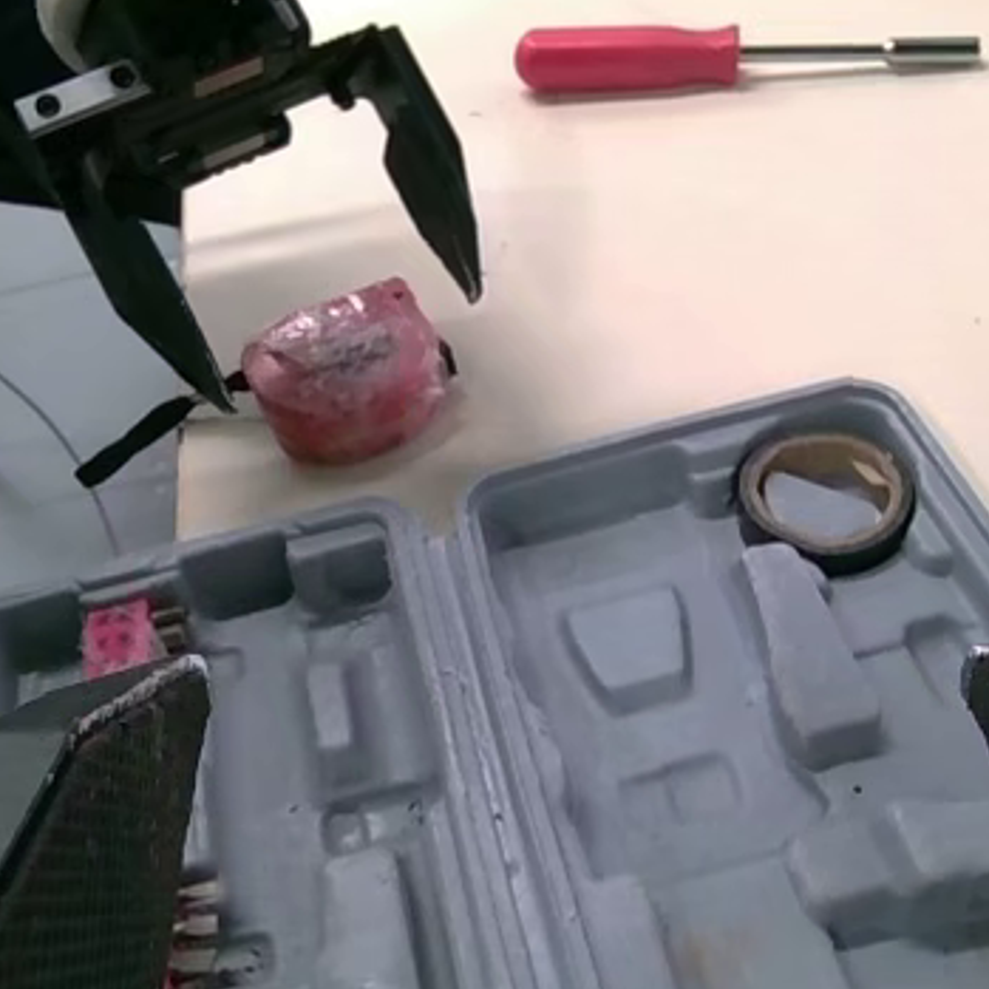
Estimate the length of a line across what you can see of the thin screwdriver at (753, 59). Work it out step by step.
Actual span ≈ 18.4 cm
Edge pixels: (517, 59), (979, 59)
Apparent span = 979 - 517 = 462 px
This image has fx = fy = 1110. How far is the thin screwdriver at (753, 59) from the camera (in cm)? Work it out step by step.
Depth = focal length · actual span / apparent span = 1110 · 18.4 / 462 = 44.2 cm
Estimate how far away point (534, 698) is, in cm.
26.7
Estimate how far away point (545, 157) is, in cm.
42.7
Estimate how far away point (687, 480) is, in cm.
29.1
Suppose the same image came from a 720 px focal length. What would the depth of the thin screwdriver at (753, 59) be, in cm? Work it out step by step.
Depth = focal length · actual span / apparent span = 720 · 18.4 / 462 = 28.7 cm
